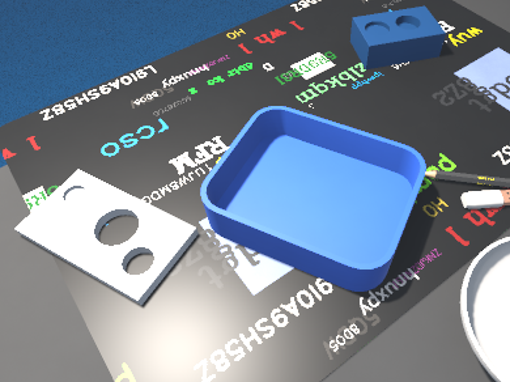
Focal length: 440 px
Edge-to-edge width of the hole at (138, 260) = 2 cm
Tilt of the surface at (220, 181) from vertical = 1 deg
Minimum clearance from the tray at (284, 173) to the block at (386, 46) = 12 cm
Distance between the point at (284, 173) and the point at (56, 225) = 18 cm
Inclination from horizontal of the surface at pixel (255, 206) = 0 deg
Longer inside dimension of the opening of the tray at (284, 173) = 14 cm
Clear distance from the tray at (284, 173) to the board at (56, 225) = 1 cm
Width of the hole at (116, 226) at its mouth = 3 cm
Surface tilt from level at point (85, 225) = 0 deg
